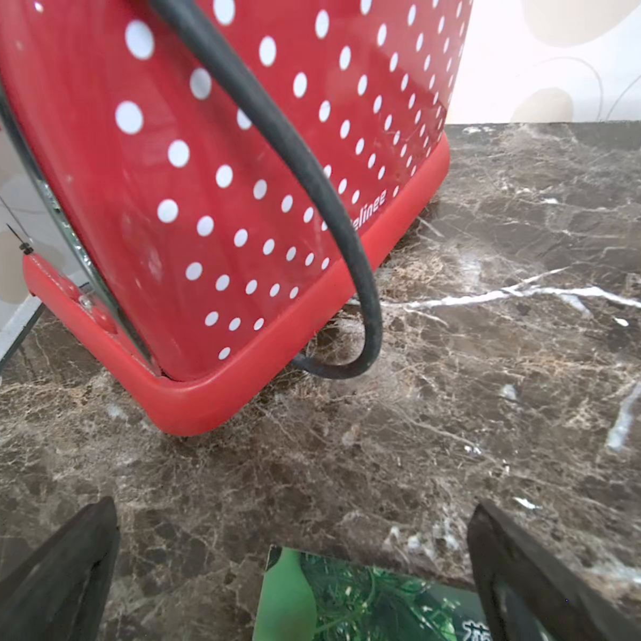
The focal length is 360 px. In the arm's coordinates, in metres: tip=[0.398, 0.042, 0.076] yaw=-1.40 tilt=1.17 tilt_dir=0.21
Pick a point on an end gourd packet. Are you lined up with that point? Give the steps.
End gourd packet: pixel (364, 602)
Going straight down, the gripper lands at: (303, 563)
Gap right in the image ≈ 0.022 m
Gap up in the image ≈ -0.012 m
Image right, in the arm's axes = (cos(yaw), sin(yaw)) = (cos(-1.40), sin(-1.40)) = (0.170, -0.985)
Image up, in the arm's axes = (-sin(yaw), cos(yaw)) = (0.985, 0.170)
Move = gap right × image right + gap up × image up = 0.022 × (0.170, -0.985) + (-0.012) × (0.985, 0.170) = (-0.008, -0.024) m
Goal = tip + move = (0.398, 0.042) + (-0.008, -0.024) = (0.390, 0.018) m
Length of the move = √((-0.008)² + (-0.024)²) = 0.025 m
Lined up (within 0.02 m)? 0.025 ≥ 0.02, so no
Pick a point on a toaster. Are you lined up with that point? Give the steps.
Toaster: pixel (224, 193)
Going straight down, the gripper lands at: (303, 563)
Gap right in the image ≈ -0.016 m
Gap up in the image ≈ 0.078 m
Image right, in the arm's axes = (cos(yaw), sin(yaw)) = (cos(-1.40), sin(-1.40)) = (0.170, -0.985)
Image up, in the arm's axes = (-sin(yaw), cos(yaw)) = (0.985, 0.170)
Move = gap right × image right + gap up × image up = -0.016 × (0.170, -0.985) + 0.078 × (0.985, 0.170) = (0.074, 0.029) m
Goal = tip + move = (0.398, 0.042) + (0.074, 0.029) = (0.472, 0.071) m
Length of the move = √(0.074² + 0.029²) = 0.079 m
Lined up (within 0.02 m)? 0.079 ≥ 0.02, so no
